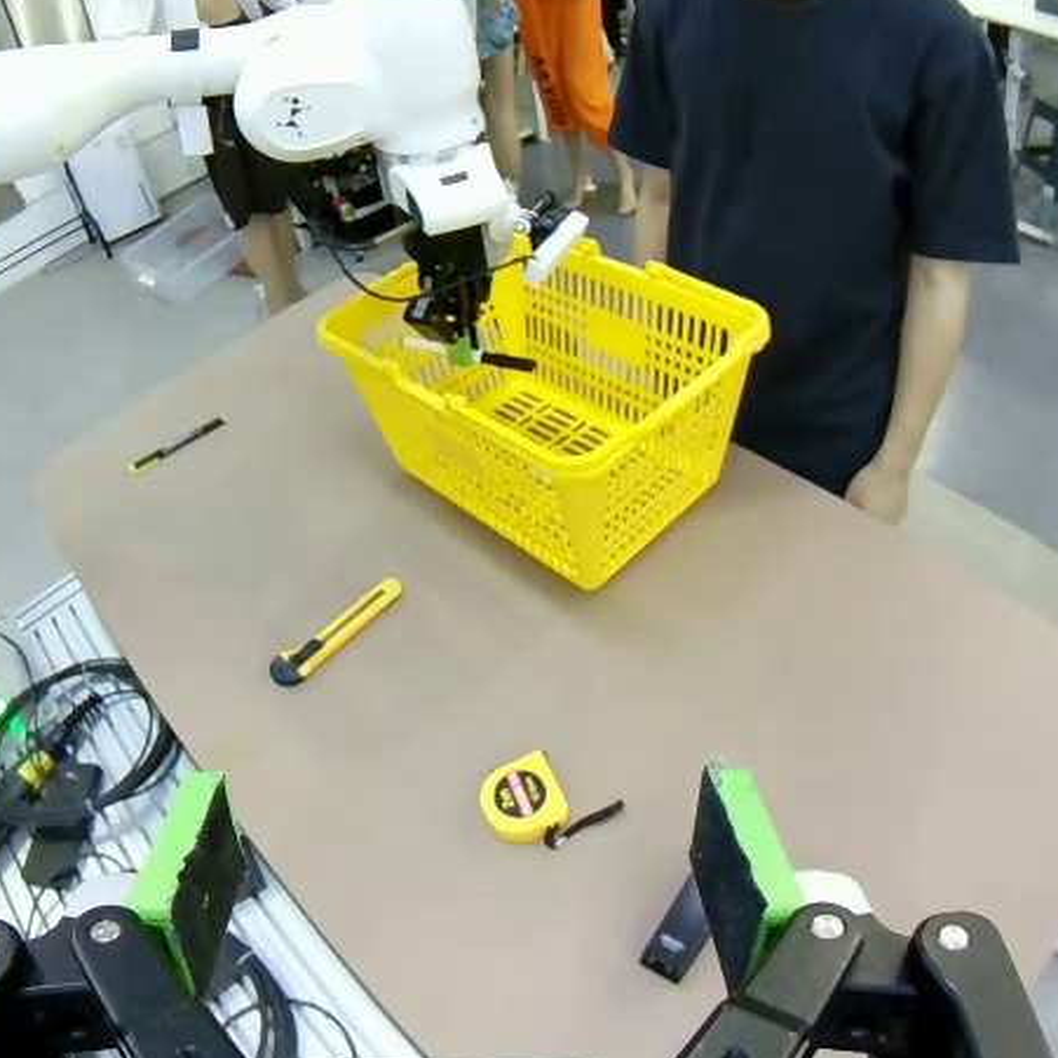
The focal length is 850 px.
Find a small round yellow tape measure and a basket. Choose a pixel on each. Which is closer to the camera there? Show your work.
Small round yellow tape measure: at (521, 801), depth ≈ 60.0 cm
Basket: at (475, 435), depth ≈ 67.2 cm
Compare the depths: 60.0 < 67.2
Answer: small round yellow tape measure
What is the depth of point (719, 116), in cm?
72.3
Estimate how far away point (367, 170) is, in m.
3.201
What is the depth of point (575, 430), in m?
0.889
